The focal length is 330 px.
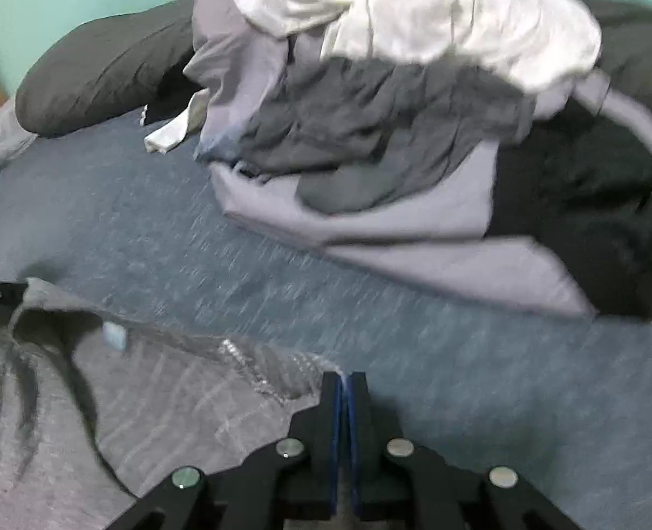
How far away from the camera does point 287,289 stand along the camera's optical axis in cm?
20.8

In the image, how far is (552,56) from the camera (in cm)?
24.8

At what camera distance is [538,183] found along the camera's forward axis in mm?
194

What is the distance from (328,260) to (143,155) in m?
0.32

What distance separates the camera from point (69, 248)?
0.887 feet

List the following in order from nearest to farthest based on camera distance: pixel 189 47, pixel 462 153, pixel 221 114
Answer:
pixel 462 153, pixel 221 114, pixel 189 47

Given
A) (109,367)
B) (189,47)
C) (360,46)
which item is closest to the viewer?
(109,367)

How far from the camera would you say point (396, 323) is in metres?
0.18

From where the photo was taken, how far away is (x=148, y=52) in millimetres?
421

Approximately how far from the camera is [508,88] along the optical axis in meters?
0.25

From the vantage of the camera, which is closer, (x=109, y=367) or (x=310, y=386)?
(x=310, y=386)

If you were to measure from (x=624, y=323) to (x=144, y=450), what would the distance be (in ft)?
1.01

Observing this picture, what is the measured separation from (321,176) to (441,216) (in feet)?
0.31

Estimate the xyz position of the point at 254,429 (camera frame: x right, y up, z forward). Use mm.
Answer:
(-36, -79, 145)

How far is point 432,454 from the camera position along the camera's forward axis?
0.07 meters

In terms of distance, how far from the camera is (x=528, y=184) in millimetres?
193

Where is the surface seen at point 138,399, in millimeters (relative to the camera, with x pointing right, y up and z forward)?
(-112, -76, 162)

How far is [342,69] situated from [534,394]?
0.961ft

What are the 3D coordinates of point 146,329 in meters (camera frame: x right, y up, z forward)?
(-0.113, -0.038, 0.182)

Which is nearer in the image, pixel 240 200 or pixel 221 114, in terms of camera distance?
pixel 240 200

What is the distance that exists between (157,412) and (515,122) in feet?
1.13

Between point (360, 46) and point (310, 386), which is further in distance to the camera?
point (360, 46)

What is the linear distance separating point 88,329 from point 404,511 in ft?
0.75
